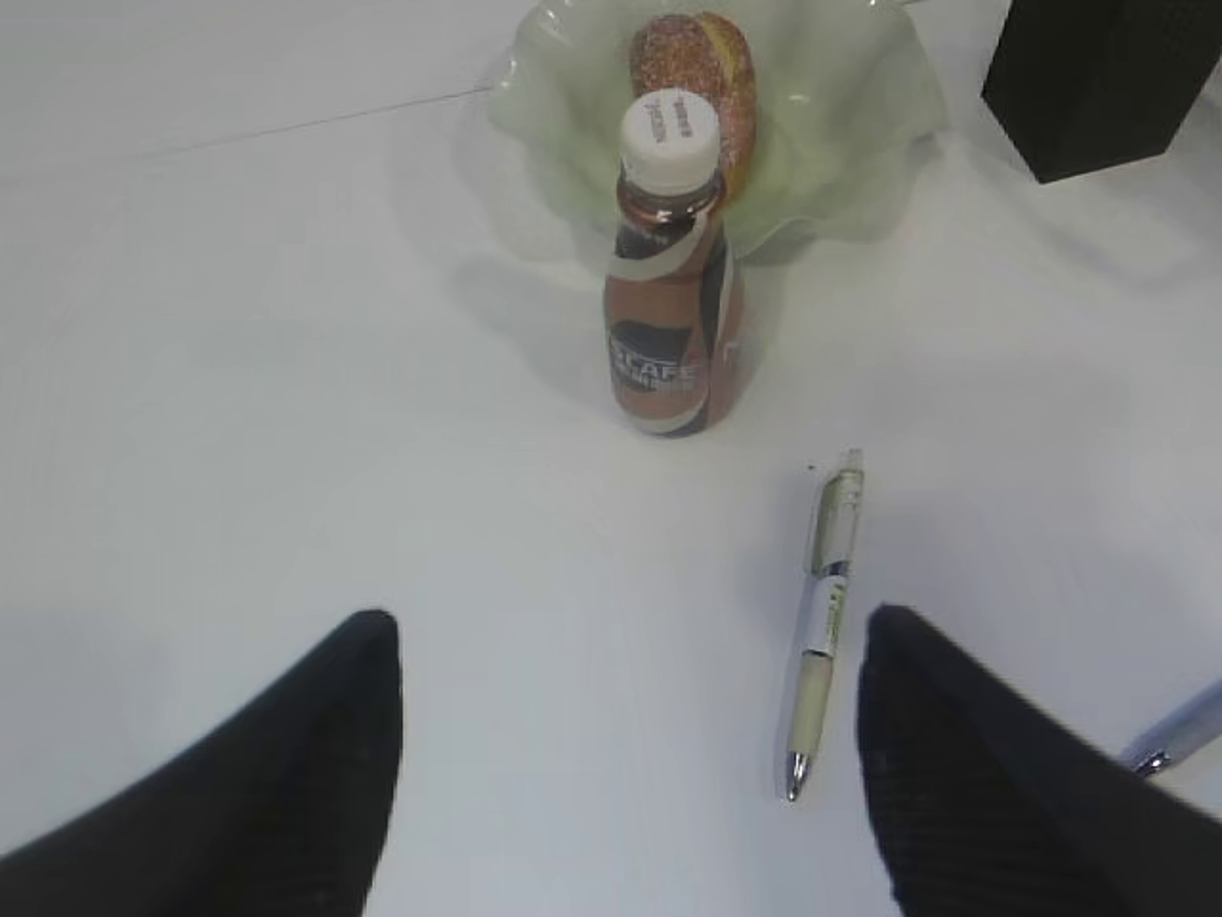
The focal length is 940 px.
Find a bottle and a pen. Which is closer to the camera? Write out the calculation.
Bottle: at (673, 297), depth ≈ 34.1 cm
Pen: at (833, 524), depth ≈ 39.3 cm
Depths: 34.1 < 39.3
Answer: bottle
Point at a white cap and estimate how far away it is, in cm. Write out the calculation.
Location: (669, 132)
Endpoints: (670, 90), (670, 195)
Span in the image = 195 - 90 = 105 px
Real span ≈ 3.3 cm
Depth = focal length · real span / span in the image = 940 · 3.3 / 105 = 29.5 cm
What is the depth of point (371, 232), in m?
0.498
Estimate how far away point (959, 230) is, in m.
0.473
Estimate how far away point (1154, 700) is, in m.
0.357
